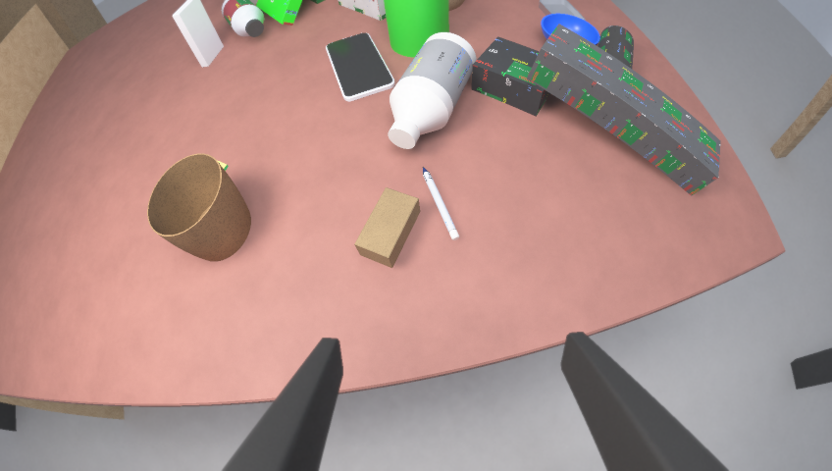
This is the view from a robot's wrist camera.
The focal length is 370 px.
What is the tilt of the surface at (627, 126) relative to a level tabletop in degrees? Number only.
90
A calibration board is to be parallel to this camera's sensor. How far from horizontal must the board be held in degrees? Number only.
26
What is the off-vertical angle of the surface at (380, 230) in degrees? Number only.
90
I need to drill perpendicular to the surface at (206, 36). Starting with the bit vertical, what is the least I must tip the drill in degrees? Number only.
90
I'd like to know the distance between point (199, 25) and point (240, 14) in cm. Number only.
7
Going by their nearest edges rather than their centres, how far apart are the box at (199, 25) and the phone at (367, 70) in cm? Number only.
23
